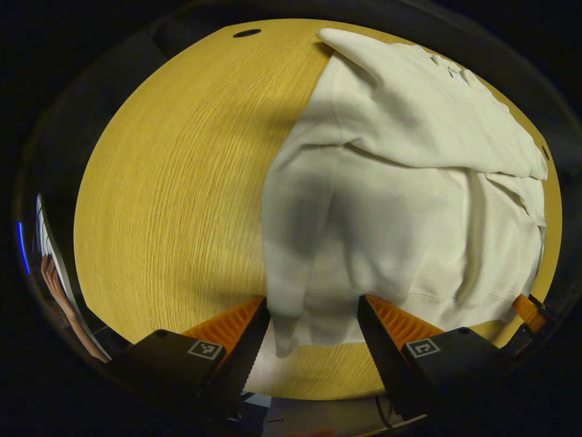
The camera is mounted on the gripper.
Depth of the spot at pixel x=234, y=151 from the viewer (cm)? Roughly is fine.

~15 cm

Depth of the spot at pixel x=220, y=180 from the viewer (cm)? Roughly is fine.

~15 cm

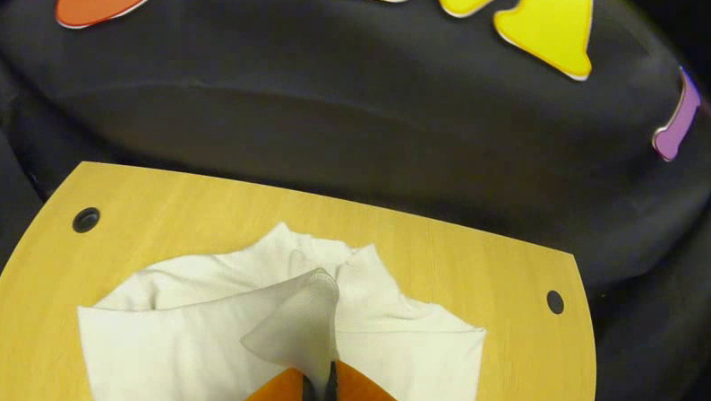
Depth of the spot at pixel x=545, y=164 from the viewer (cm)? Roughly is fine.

~35 cm

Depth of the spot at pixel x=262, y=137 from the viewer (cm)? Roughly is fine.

~34 cm

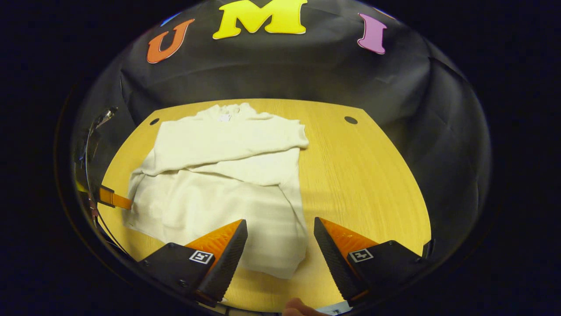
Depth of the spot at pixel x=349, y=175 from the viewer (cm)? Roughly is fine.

~29 cm

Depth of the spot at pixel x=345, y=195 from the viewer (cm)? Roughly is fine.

~25 cm

